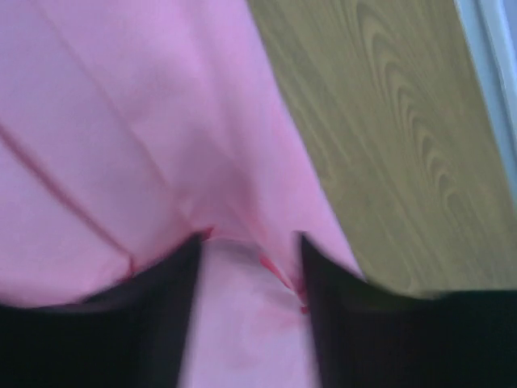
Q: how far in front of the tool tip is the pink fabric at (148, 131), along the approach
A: about 48 mm
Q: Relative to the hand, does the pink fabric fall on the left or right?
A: left
